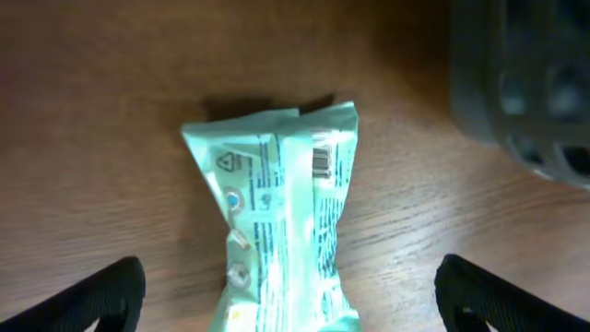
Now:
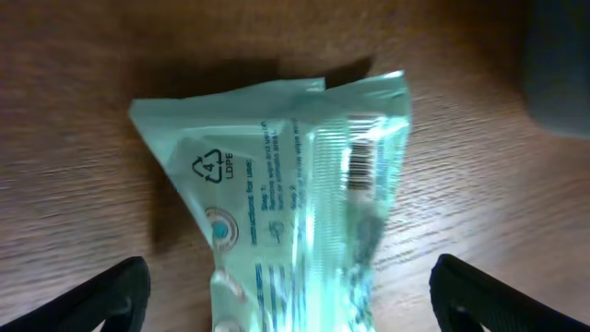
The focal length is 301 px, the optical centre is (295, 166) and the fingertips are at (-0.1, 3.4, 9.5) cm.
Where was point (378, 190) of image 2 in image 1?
[336, 179]
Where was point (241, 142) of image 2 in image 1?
[245, 147]
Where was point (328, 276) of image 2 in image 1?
[301, 231]
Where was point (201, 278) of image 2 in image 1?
[220, 245]
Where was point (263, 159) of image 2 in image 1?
[258, 156]
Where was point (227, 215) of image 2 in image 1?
[236, 191]
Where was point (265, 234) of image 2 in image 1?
[259, 203]
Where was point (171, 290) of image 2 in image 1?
[201, 254]
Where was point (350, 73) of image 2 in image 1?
[319, 104]
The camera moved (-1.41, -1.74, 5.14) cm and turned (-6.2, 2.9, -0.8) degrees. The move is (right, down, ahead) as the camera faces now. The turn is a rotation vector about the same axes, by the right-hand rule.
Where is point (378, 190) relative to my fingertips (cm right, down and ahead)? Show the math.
Match in image 1: (336, 179)
Lens distortion: small
With the camera's turn undone = (336, 179) rotated by (6.2, -2.9, 0.8) degrees = (321, 147)
Shift in x = 321 - 378 = -57 px
Pixels from centre = 321 - 295 = 26 px
Depth = (focal length × move right - pixels from centre × move ahead) / shift = (301 × (-1.41) - 26 × 5.14) / (-57) = (-424.41 - 133.64) / (-57) = -558.05 / (-57) = 9.8 cm
Right of the camera = (x - centre x) × depth / focal length = (378 - 295) × 9.8 / 301 = 2.7 cm
Down from the camera = (y - centre y) × depth / focal length = (190 - 166) × 9.8 / 301 = 0.8 cm
From the fingertips = (right, down, depth) - fingertips = (2.7, 0.8, 9.8) - (-0.1, 3.4, 9.5) = (2.8, -2.6, 0.3) cm
Between the fingers? no
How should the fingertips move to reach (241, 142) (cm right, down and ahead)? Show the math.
Match in image 1: (245, 147)
Lens distortion: small
With the camera's turn undone = (245, 147) rotated by (6.2, -2.9, 0.8) degrees = (229, 113)
Shift in y = 113 - 142 = -29 px
Pixels from centre = 113 - 166 = -53 px
Depth = (focal length × move down - pixels from centre × move ahead) / shift = (301 × (-1.74) - (-53) × 5.14) / (-29) = (-523.74 - (-272.42)) / (-29) = -251.32 / (-29) = 8.7 cm
Right of the camera = (x - centre x) × depth / focal length = (241 - 295) × 8.7 / 301 = -1.6 cm
Down from the camera = (y - centre y) × depth / focal length = (142 - 166) × 8.7 / 301 = -0.7 cm
From the fingertips = (right, down, depth) - fingertips = (-1.6, -0.7, 8.7) - (-0.1, 3.4, 9.5) = (-1.5, -4.1, -0.8) cm
Between the fingers? no
